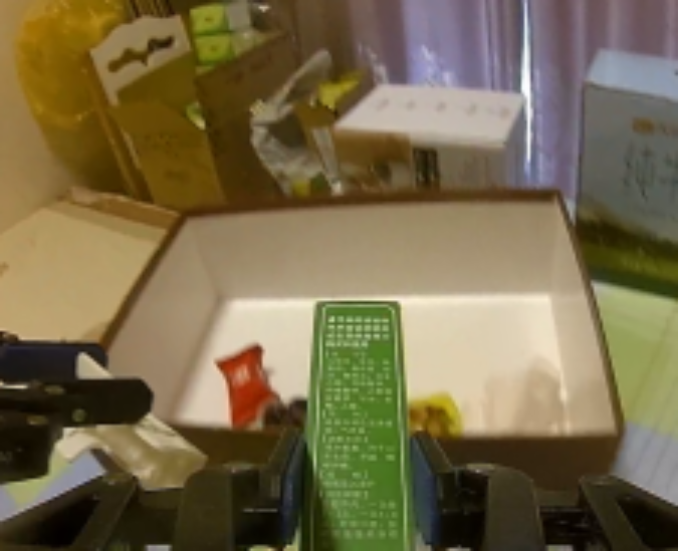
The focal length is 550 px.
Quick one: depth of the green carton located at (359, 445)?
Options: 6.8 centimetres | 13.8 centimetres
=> 13.8 centimetres
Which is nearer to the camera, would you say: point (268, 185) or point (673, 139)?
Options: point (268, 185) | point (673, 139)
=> point (673, 139)
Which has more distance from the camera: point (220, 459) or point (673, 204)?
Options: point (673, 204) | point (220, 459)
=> point (673, 204)
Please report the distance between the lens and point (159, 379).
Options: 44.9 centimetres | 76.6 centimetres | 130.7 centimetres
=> 44.9 centimetres
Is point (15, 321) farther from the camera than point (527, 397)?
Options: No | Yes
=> Yes
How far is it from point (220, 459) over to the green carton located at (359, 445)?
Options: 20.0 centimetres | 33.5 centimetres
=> 20.0 centimetres
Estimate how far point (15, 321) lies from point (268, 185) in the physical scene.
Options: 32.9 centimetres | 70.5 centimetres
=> 70.5 centimetres
